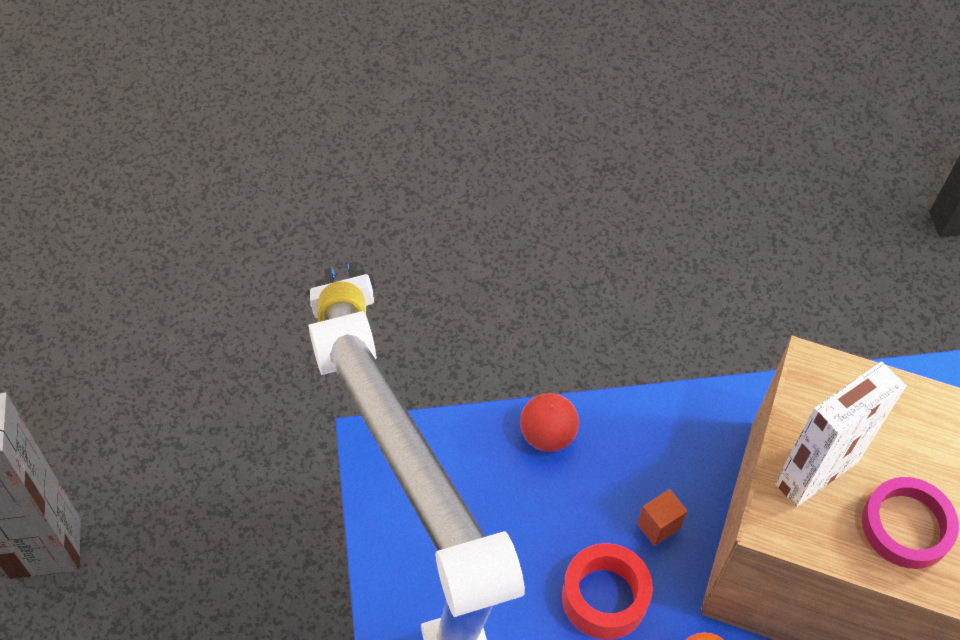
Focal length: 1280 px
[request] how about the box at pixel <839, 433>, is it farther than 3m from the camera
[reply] no
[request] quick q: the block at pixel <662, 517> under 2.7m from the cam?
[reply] yes
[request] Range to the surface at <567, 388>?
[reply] 2.73m
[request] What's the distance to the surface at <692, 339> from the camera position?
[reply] 2.81m
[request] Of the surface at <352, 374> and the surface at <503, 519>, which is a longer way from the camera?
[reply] the surface at <503, 519>
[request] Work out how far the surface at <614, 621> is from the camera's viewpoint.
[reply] 1.59m
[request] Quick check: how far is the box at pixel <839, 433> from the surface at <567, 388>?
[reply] 1.43m
